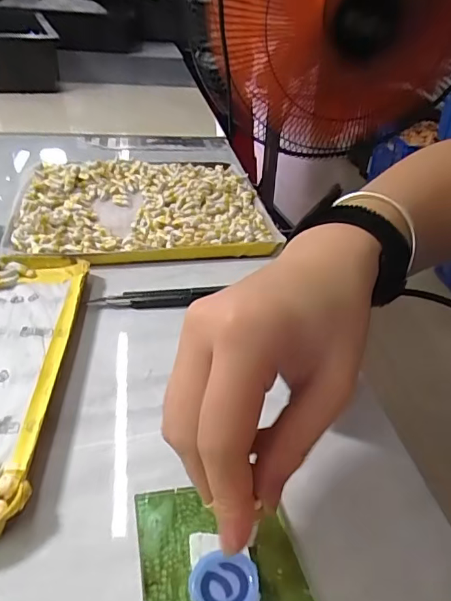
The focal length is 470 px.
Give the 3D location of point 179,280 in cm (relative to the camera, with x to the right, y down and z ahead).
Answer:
(-3.7, -1.5, 39.3)

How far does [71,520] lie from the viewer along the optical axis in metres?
0.214

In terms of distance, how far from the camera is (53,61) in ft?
3.078

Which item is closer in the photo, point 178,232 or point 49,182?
point 178,232

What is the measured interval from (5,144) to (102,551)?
629 mm

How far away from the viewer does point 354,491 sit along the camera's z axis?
22.7cm

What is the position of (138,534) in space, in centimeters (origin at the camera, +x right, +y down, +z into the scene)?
(-3.9, 10.4, 20.5)

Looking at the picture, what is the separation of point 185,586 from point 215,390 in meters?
0.090

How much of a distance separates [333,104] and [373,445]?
638 millimetres

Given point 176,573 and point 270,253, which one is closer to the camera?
point 176,573

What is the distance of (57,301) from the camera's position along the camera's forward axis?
14.15 inches

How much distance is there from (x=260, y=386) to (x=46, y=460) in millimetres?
143

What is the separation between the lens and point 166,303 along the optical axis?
0.362 m

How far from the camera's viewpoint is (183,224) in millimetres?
458

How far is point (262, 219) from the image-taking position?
0.479 metres

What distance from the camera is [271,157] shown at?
873 mm

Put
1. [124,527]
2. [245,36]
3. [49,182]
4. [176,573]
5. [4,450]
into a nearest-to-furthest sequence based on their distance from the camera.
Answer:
[176,573], [124,527], [4,450], [49,182], [245,36]

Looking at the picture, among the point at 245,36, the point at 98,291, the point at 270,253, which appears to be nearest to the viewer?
the point at 98,291

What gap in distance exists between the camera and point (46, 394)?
10.92 inches

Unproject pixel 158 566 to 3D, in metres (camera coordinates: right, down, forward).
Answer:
(-0.028, 0.112, 0.192)

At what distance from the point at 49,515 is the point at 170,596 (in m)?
0.070

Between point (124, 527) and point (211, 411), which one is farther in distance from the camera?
point (124, 527)

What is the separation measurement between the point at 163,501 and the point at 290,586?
69 millimetres
